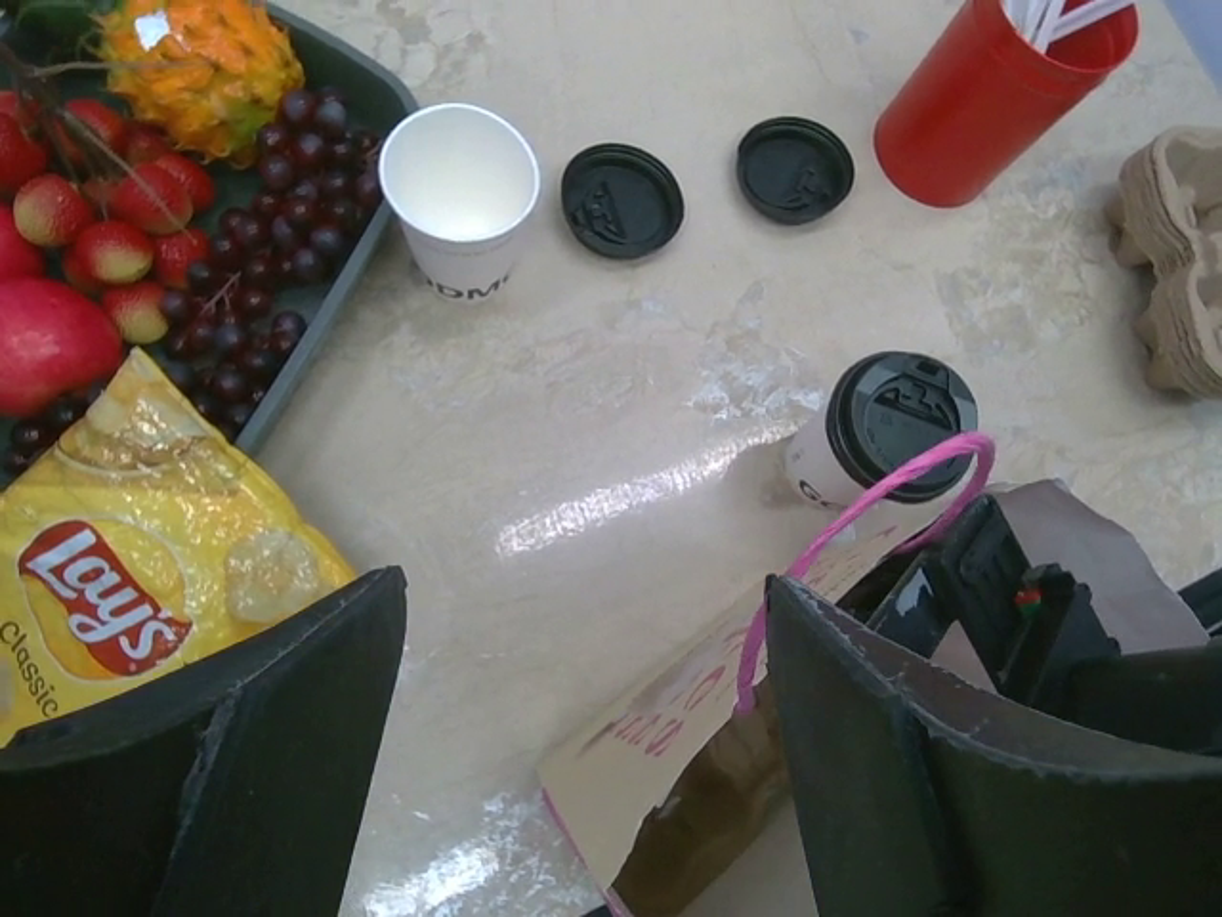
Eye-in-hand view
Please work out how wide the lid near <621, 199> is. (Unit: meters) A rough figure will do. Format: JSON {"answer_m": 0.09}
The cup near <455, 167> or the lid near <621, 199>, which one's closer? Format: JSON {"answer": "cup"}
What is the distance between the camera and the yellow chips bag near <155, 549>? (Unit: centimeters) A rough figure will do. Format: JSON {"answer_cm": 37}
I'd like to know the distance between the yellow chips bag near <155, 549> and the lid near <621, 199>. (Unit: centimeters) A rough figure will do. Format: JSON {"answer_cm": 38}
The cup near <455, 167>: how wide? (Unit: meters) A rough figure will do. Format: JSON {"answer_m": 0.09}
